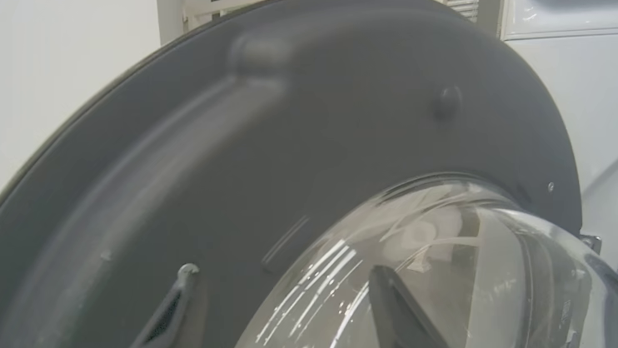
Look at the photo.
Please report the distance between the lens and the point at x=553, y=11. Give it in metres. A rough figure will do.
0.35 metres
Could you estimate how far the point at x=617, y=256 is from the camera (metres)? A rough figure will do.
0.36 metres
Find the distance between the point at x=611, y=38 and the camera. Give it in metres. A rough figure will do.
0.33 metres
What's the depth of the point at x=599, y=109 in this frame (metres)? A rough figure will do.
0.35 metres
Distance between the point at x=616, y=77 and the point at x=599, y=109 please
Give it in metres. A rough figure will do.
0.03 metres
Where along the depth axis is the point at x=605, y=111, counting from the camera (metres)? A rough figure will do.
0.34 metres
